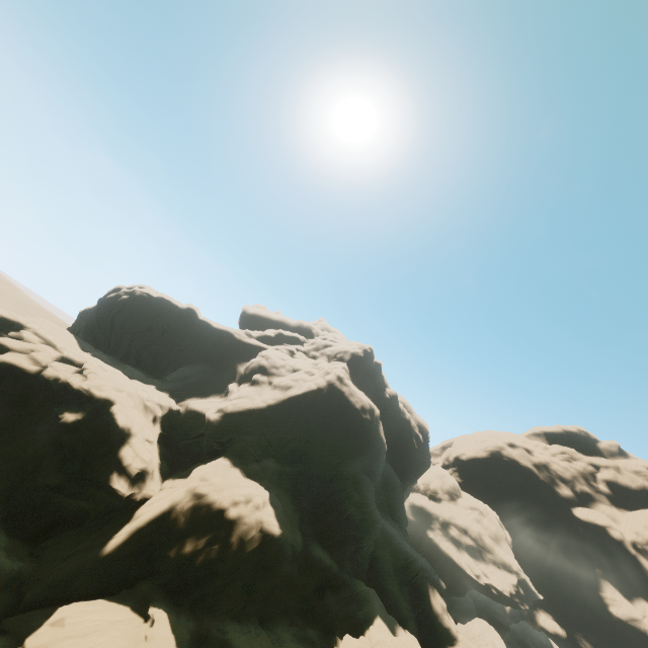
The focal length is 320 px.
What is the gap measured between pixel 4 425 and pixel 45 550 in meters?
10.3

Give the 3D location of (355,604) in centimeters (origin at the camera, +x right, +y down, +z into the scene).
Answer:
(278, 2451, 2827)

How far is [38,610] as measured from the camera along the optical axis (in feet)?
59.9

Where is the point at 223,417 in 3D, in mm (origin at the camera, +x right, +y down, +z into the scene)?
(-10902, 10135, 35062)

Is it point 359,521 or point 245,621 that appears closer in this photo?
point 245,621

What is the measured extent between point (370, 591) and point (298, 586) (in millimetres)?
7423

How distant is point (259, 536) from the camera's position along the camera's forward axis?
25.3m

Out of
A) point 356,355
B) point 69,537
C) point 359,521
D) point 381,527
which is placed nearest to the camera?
point 69,537

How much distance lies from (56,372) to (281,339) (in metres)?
34.4

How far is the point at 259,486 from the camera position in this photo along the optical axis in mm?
29562

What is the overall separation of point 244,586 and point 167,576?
5749 mm

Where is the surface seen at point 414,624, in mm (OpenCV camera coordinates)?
(10252, 33964, 36656)

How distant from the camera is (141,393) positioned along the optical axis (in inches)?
1193

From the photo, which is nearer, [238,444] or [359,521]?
[238,444]

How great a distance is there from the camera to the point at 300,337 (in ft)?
201

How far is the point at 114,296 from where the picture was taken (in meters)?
50.2

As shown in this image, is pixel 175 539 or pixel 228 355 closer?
pixel 175 539

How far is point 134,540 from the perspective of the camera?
75.2 feet

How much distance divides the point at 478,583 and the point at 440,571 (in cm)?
869

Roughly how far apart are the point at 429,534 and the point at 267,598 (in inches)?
2538

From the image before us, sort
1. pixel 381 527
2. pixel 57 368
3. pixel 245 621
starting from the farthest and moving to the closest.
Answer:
pixel 381 527 > pixel 57 368 > pixel 245 621

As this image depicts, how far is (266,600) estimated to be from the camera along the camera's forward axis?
25.6 m

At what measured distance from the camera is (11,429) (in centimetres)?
2647
